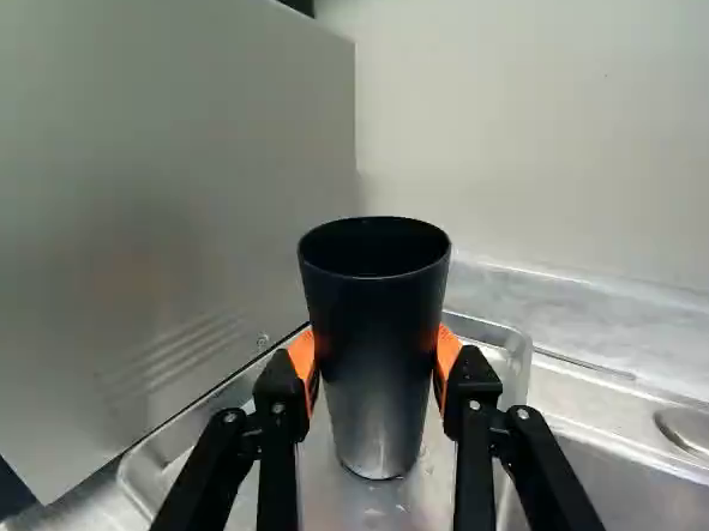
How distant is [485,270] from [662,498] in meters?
0.25

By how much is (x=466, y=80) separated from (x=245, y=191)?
0.27m

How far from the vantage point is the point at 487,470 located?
0.09 meters

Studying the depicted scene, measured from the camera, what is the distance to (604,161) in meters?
0.28

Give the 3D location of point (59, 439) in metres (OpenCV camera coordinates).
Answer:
(-0.170, 0.100, 0.164)

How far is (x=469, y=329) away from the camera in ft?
1.13

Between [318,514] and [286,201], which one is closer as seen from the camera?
[318,514]

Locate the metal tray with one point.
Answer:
[340, 512]

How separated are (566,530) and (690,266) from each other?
34.0cm

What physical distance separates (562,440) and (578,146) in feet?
0.93

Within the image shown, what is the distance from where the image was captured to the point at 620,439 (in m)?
0.22

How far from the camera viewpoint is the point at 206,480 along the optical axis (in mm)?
95

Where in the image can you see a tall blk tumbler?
(374, 347)

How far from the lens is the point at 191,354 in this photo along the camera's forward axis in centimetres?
22.5

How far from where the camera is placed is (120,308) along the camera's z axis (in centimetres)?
18.1

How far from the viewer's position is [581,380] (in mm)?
279

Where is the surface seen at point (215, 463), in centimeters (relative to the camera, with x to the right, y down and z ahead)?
(-5.0, 7.1, 10.1)

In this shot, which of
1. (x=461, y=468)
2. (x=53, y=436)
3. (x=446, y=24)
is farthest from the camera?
(x=446, y=24)

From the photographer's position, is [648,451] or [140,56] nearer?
[140,56]
